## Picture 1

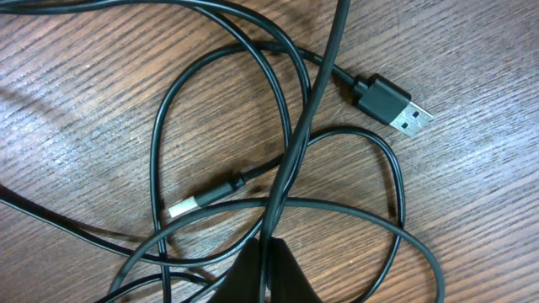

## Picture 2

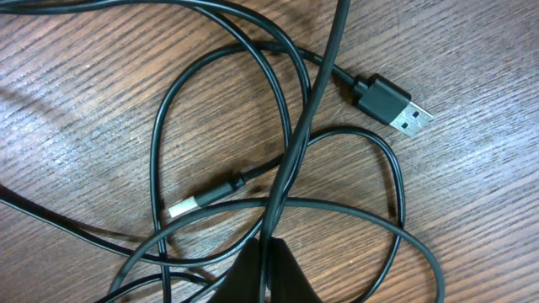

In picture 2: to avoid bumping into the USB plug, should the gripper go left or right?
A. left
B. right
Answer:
A. left
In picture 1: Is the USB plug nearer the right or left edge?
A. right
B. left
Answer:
A. right
